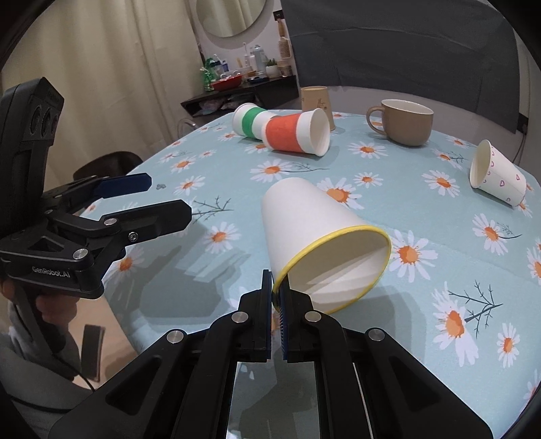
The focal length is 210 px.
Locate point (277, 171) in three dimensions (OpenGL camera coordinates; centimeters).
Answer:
(1.0, 7.4, -27.9)

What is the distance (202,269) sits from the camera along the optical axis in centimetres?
18.0

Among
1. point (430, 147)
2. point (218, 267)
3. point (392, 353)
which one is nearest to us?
point (392, 353)

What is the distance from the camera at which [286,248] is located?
0.339 feet

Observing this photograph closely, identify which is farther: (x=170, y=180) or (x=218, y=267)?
(x=170, y=180)

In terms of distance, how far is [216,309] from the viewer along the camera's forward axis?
0.149 meters

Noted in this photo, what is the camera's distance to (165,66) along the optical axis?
2.849 ft

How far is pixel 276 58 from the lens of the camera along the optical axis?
856mm

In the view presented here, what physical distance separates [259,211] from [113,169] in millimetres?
645

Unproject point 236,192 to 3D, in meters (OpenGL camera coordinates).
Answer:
(-0.042, 0.042, -0.259)

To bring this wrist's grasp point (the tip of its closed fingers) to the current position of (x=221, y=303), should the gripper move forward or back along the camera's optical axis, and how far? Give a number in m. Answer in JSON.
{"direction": "forward", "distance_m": 0.023}

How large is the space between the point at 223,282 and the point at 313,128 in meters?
0.230

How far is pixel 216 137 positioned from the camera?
1.473ft

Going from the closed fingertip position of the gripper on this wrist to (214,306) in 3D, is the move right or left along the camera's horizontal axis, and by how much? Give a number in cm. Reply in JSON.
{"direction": "left", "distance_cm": 4.5}

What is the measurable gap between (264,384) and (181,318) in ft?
0.276

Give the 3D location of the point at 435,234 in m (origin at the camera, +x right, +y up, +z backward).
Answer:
(0.160, -0.009, -0.154)

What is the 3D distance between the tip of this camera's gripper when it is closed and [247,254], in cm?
6.0

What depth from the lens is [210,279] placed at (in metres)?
0.171

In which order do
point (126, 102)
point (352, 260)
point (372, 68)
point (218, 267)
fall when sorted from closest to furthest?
1. point (352, 260)
2. point (218, 267)
3. point (372, 68)
4. point (126, 102)

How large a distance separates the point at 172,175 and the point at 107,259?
32.2 cm

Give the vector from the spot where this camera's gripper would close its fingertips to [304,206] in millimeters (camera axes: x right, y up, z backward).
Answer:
(19, 47, 11)

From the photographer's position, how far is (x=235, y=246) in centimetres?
19.4

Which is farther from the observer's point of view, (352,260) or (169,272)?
(169,272)

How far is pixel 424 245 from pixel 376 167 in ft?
0.446

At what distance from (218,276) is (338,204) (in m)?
0.115

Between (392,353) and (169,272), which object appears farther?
(169,272)

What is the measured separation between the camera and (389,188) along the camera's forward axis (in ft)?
0.697
